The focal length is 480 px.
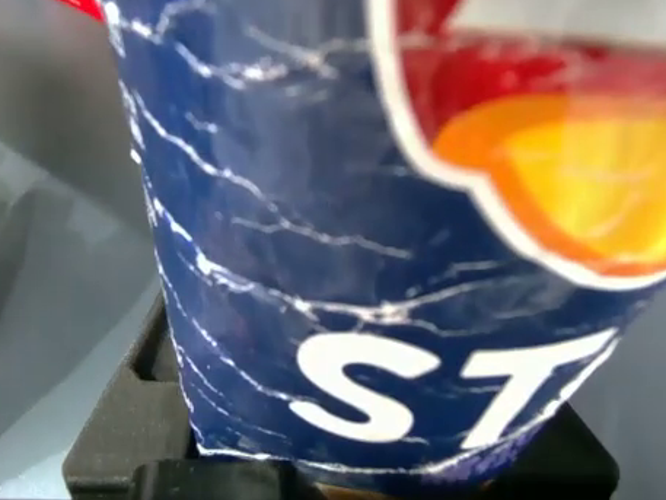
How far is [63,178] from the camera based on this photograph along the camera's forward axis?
21.3 centimetres

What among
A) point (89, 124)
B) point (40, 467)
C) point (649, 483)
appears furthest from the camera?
point (89, 124)

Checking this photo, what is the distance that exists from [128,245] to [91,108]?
0.095 metres

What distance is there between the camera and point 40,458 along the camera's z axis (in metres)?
0.145

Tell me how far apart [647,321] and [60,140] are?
282mm

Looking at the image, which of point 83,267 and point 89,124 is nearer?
point 83,267

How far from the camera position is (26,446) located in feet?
0.479

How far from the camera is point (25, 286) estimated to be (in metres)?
0.178

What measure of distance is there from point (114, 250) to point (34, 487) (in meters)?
0.094

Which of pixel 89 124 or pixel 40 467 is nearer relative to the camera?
pixel 40 467

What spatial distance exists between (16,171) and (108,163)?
4.3 cm

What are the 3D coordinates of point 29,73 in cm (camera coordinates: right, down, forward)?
(-17.2, -10.0, 25.1)

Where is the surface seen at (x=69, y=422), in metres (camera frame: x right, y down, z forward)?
(-0.090, 0.059, 0.153)

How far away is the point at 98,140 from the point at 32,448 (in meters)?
0.148

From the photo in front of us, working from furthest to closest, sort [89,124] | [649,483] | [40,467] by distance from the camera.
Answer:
[89,124] → [649,483] → [40,467]

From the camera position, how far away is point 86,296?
181 millimetres

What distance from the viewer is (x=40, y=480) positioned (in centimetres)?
14.1

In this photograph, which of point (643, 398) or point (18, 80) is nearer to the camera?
point (643, 398)

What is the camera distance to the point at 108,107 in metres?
0.243

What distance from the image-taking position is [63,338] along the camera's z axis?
0.555 ft

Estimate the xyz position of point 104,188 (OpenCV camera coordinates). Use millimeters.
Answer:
(-107, -29, 213)

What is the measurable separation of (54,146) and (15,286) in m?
0.082

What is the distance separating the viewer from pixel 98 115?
23.9 cm
